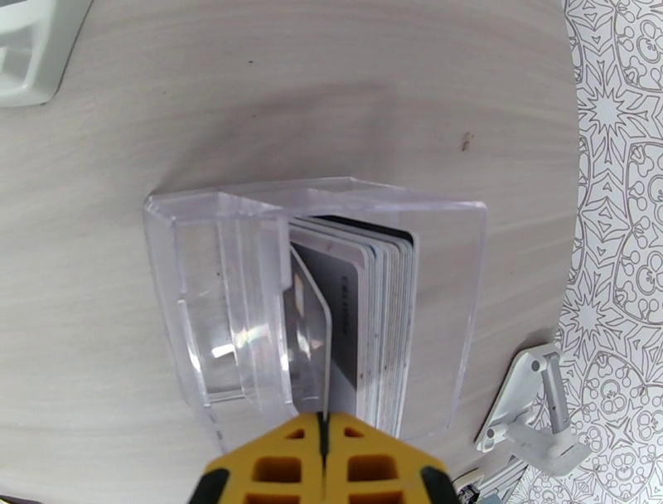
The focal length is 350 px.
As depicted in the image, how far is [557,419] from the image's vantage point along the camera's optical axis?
0.205 meters

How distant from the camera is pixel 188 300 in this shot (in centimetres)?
14.3

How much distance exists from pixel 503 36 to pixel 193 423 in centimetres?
29.0

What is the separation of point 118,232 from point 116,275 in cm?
1.9

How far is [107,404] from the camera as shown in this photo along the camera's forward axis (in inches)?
5.63

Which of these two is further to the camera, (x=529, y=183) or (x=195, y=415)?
(x=529, y=183)

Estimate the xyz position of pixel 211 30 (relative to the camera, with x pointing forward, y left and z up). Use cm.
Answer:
(11.4, 4.9, 9.3)

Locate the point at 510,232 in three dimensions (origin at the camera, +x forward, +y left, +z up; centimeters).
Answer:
(19.8, -11.5, 1.5)

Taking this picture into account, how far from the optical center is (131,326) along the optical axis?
13.7 cm

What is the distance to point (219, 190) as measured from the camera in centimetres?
13.6

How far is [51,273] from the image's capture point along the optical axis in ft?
0.383

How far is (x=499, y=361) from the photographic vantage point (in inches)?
9.25

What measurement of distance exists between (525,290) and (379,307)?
17.7 cm

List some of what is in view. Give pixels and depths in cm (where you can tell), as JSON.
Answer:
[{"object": "credit cards", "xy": [377, 316], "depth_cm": 9.9}, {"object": "clear plastic stand", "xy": [215, 316]}]

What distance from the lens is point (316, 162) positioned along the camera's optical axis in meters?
0.147

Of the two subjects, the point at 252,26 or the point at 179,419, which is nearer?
the point at 252,26

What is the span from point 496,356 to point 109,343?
0.251m
